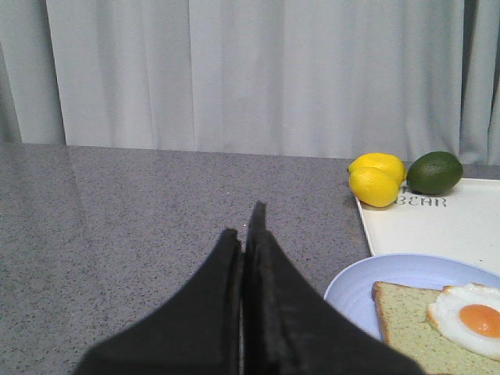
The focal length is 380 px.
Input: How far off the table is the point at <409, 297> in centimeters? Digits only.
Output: 2.4
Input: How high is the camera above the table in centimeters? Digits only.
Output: 29.5
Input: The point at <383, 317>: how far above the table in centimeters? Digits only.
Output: 2.4
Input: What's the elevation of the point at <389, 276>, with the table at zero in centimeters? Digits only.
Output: 1.5
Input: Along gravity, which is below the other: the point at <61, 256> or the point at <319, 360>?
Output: point at <61, 256>
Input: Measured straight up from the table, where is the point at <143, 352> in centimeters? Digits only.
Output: 24.8
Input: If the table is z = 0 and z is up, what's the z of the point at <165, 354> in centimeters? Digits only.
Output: 24.8
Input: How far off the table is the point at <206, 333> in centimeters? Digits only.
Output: 24.5
